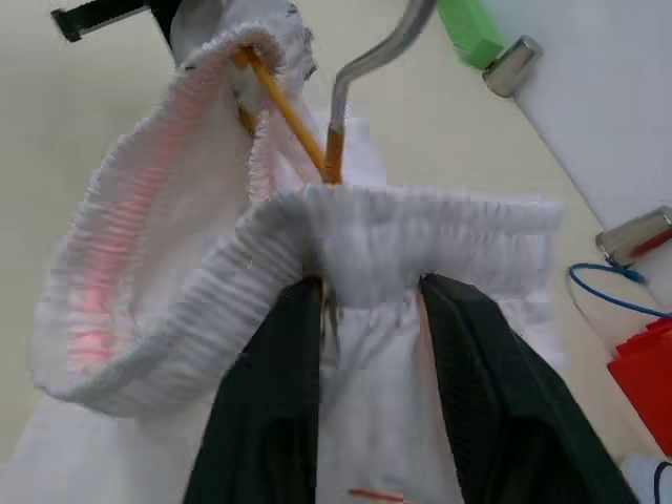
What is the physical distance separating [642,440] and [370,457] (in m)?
0.44

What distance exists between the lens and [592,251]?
0.54 metres

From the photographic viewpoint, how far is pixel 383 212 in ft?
0.29

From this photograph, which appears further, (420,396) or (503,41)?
(503,41)

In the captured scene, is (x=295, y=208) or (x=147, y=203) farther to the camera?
(x=147, y=203)

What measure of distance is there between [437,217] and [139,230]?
9.2 cm

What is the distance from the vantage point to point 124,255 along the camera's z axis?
0.419 feet

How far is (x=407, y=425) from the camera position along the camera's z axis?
0.301ft

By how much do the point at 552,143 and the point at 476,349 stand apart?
0.67 metres

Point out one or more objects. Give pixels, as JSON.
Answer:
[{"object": "hanger", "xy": [305, 132]}]

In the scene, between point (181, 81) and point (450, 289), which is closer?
point (450, 289)

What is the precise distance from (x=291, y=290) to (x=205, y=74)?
0.260ft

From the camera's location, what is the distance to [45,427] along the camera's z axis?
18.3cm

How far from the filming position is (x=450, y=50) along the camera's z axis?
2.209ft

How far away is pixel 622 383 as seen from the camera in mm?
419

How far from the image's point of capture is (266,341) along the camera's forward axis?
0.07m

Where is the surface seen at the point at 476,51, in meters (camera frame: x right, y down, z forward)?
(0.228, -0.318, 0.648)

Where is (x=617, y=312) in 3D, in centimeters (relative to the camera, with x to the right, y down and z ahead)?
(34.0, 6.9, 48.9)
